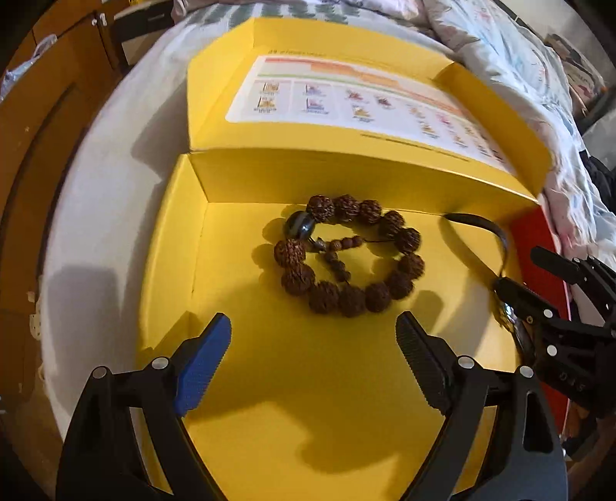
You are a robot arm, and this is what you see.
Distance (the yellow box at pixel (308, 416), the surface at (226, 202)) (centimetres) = 16.1
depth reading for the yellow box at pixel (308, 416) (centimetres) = 12.2
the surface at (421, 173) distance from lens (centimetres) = 14.8
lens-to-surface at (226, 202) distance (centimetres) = 17.2
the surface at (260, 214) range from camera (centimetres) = 17.2
